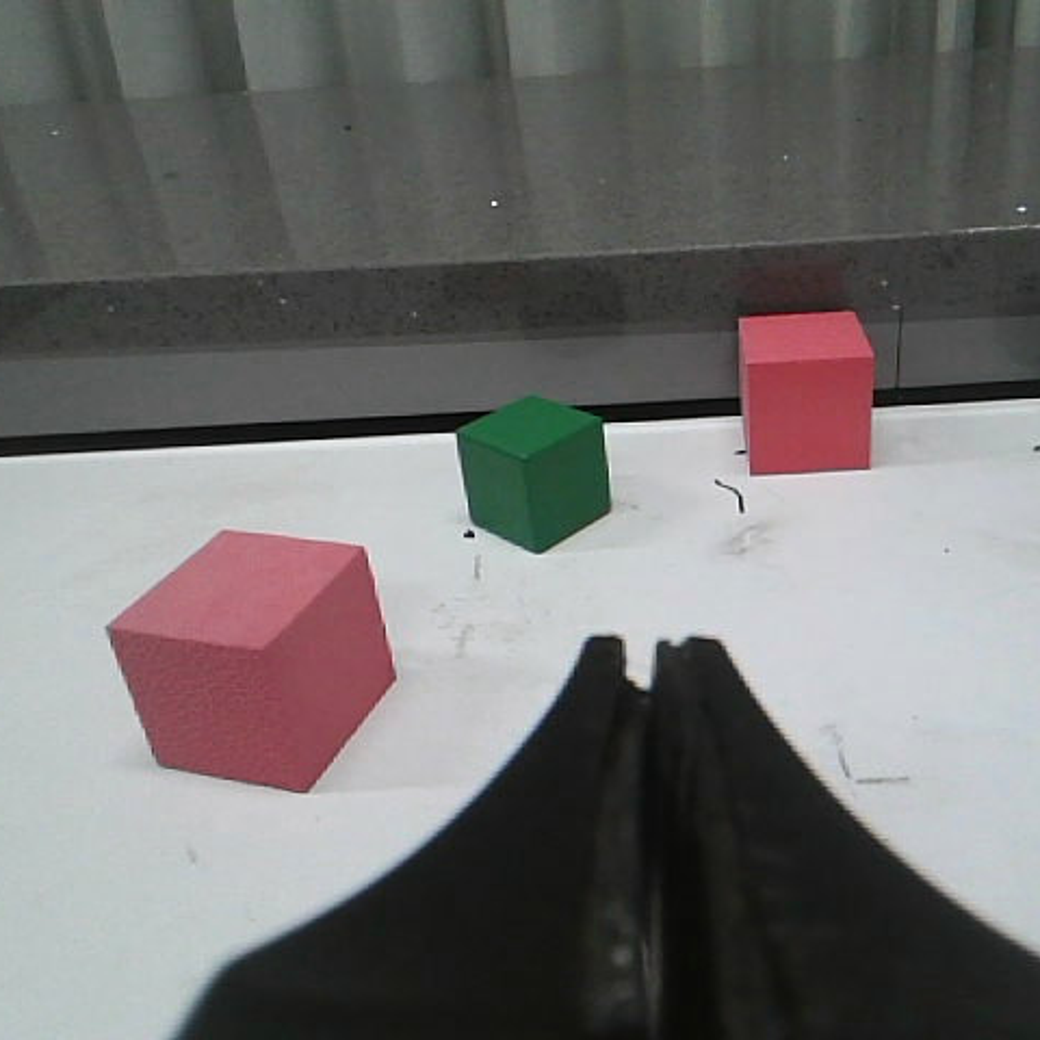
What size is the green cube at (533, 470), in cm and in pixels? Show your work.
Real span ≈ 7.0 cm
Edges: (524, 400), (545, 548)
Span in the image = √((545 - 524)² + (548 - 400)²) = 149 px
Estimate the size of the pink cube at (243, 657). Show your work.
Real span ≈ 9.4 cm
Edges: (111, 642), (393, 675)
Span in the image = √((393 - 111)² + (675 - 642)²) = 284 px
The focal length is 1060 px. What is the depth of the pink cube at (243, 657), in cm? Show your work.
Distance from the camera = focal length · real span / span in the image = 1060 · 9.4 / 284 = 35.1 cm
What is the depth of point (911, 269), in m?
0.537
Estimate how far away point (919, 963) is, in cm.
6.2
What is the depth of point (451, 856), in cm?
7.3
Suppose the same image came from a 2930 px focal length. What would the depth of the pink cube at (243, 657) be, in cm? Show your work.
Distance from the camera = focal length · real span / span in the image = 2930 · 9.4 / 284 = 97.0 cm
